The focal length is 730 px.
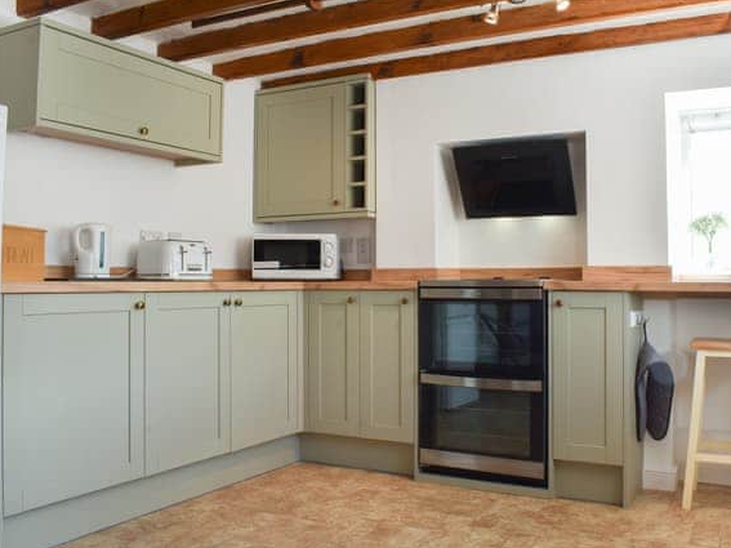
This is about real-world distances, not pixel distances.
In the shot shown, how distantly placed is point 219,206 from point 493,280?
5.40ft

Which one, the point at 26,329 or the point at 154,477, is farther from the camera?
the point at 154,477

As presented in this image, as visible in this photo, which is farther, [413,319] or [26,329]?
[413,319]

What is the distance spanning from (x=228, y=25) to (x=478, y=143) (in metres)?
1.44

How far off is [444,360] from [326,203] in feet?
3.92

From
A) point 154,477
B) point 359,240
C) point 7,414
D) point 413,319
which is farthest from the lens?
point 359,240

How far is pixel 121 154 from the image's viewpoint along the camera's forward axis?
354 centimetres

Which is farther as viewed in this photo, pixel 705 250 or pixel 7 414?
pixel 705 250

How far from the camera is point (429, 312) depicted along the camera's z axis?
141 inches

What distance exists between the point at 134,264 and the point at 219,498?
119 centimetres

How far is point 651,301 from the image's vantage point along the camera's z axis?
354cm

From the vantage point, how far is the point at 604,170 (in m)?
3.60

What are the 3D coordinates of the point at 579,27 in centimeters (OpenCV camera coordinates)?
(104, -119, 356)

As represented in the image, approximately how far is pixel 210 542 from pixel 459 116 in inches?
98.0

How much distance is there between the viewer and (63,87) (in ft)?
9.82

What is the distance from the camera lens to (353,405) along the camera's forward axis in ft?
12.4

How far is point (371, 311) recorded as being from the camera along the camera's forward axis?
374 cm

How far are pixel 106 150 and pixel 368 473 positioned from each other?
2031mm

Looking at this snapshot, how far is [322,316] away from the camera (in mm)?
3891

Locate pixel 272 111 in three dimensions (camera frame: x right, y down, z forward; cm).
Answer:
(-55, -96, 435)

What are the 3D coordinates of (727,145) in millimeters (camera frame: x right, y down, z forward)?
(1816, -646, 3674)

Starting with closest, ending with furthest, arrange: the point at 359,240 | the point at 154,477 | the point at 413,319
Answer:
1. the point at 154,477
2. the point at 413,319
3. the point at 359,240

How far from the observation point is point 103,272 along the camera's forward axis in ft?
10.6
